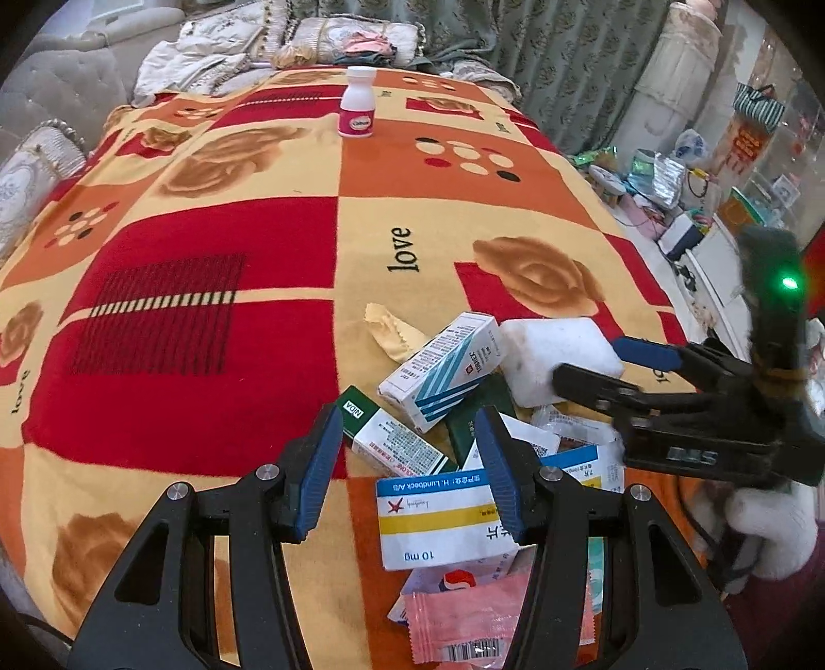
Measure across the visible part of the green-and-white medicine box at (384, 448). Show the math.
Actual size ≈ 2.5 cm
Edge pixels: (374, 463), (403, 424)
Size in pixels = √((403 − 374)² + (463 − 424)²) = 49 px
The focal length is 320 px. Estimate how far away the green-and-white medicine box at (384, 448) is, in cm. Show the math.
Depth = focal length × actual size ÷ size in pixels = 320 × 2.5 ÷ 49 = 16.3 cm
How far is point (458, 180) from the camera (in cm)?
34.6
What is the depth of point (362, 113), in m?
0.352
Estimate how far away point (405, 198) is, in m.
0.306
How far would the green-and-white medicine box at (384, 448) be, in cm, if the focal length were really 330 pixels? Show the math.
Depth = focal length × actual size ÷ size in pixels = 330 × 2.5 ÷ 49 = 16.8 cm
